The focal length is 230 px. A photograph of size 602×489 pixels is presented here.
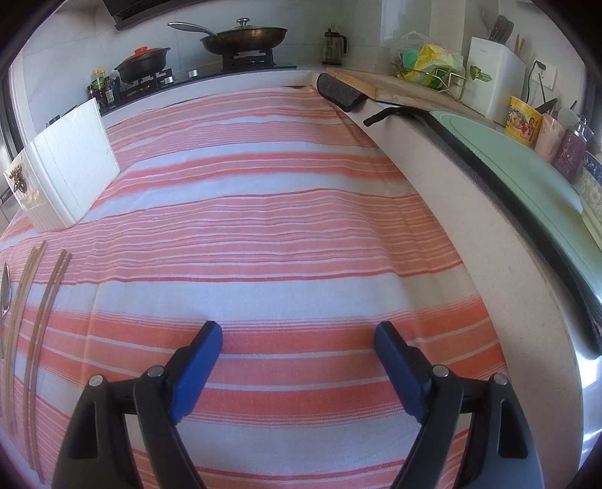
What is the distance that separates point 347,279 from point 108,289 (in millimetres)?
169

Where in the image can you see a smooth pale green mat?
(527, 165)

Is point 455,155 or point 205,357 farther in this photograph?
point 455,155

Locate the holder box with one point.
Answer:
[71, 169]

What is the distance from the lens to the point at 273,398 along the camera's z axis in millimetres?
94

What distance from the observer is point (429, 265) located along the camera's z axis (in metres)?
0.141

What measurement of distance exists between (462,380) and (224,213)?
0.179 meters

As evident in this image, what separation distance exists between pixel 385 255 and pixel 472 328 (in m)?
0.078

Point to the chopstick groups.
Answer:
(22, 308)

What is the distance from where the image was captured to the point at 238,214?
16.9 cm

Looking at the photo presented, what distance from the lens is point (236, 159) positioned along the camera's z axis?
22.4cm

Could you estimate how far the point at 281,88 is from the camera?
1.580 feet

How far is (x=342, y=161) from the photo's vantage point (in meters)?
0.222

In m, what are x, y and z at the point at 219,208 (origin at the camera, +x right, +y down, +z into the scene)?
(-0.062, -0.041, 0.174)

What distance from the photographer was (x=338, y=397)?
0.094 meters

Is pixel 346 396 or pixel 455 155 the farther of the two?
pixel 455 155

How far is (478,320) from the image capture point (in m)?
0.110

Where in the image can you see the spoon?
(4, 289)

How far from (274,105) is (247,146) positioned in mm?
200

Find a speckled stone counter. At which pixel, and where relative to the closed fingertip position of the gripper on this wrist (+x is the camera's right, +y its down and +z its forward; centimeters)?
(489, 225), offset (11.1, -5.7, -3.0)

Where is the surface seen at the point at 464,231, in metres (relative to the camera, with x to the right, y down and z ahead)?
(0.111, -0.019, 0.122)

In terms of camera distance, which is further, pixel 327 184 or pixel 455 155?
pixel 327 184
